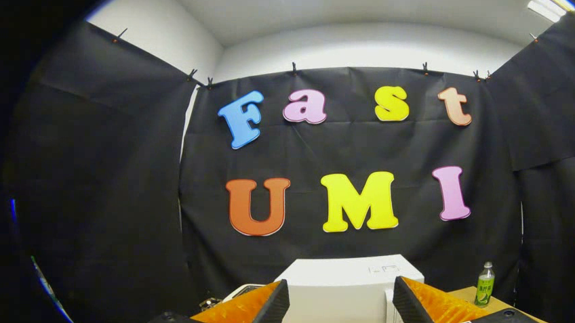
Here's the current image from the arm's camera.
Give me the depth of pixel (445,213). In centimetres, please. Answer in JSON.
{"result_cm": 79.0}

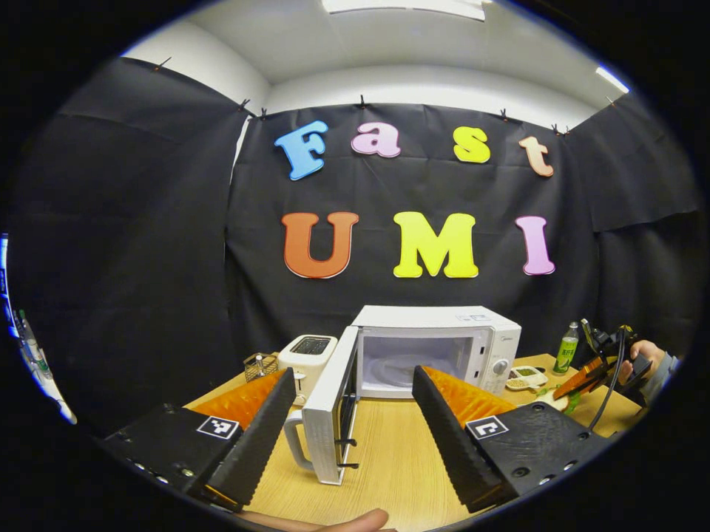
Give me the depth of pixel (245,290). In centimetres, please. Answer in JSON.
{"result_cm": 99.9}

